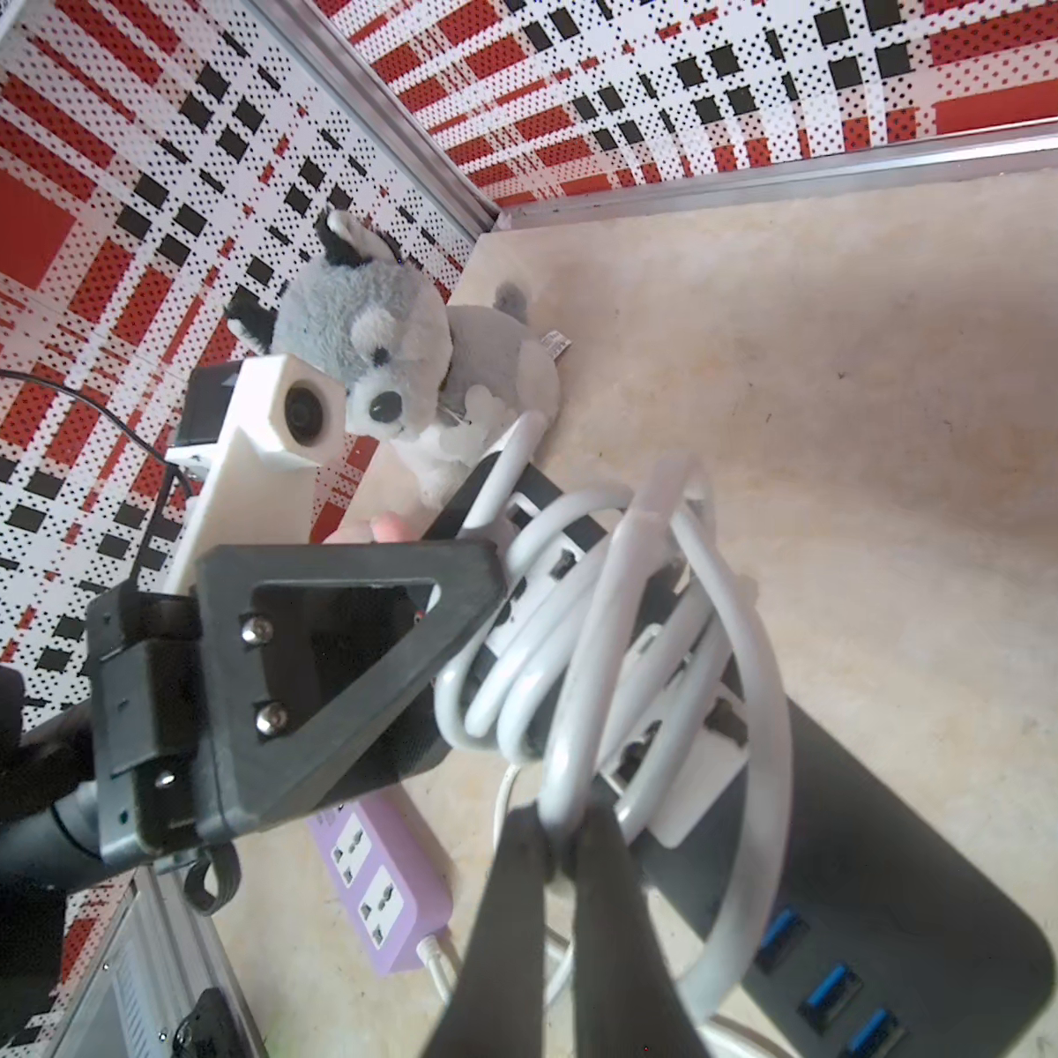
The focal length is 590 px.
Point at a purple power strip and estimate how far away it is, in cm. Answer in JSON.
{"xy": [393, 894], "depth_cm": 39.0}
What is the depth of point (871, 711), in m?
0.293
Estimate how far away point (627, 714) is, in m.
0.134
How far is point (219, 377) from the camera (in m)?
0.207
